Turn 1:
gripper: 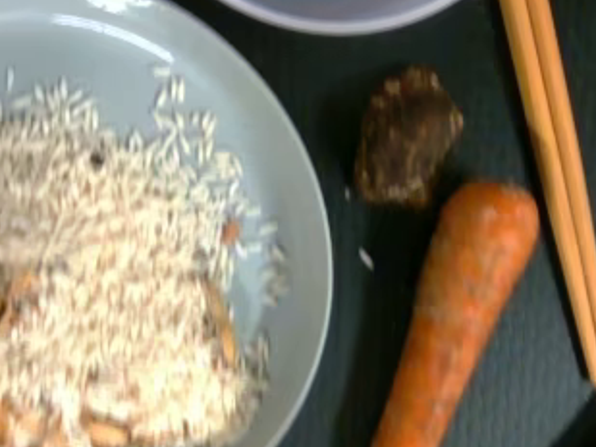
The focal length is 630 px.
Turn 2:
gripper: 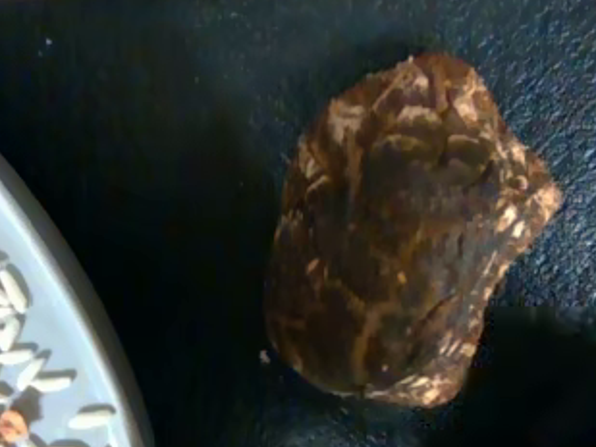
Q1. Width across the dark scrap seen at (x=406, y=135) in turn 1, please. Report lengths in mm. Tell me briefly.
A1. Probably around 30 millimetres.

